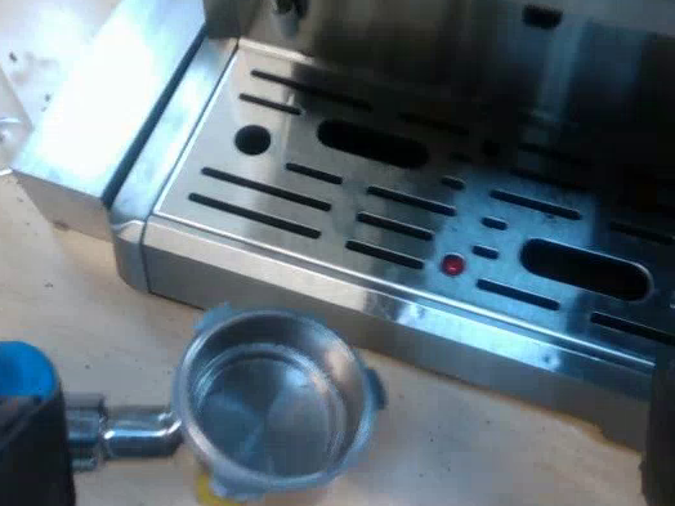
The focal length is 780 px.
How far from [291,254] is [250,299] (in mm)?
36

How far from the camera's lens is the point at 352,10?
0.376 meters

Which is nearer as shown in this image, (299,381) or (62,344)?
(299,381)

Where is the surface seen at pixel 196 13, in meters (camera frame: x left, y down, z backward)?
(0.076, -0.130, -0.430)

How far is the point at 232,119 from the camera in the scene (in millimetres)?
391

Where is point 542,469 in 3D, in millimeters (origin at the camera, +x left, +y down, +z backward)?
(-93, 99, -359)

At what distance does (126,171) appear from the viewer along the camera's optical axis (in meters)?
0.388

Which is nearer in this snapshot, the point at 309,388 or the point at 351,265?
the point at 309,388

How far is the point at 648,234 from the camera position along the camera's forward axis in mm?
356

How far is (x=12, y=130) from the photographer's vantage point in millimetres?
425

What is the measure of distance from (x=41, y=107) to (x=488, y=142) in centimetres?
26.1

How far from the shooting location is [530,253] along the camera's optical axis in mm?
355

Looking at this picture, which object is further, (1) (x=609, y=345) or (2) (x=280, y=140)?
(2) (x=280, y=140)

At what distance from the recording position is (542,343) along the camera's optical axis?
33.2cm

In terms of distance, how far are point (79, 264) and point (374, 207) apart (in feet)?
0.537

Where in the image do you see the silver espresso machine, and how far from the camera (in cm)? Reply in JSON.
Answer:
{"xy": [496, 14], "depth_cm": 34.9}

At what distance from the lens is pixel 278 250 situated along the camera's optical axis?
1.168 ft

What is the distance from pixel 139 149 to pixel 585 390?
23.8 centimetres
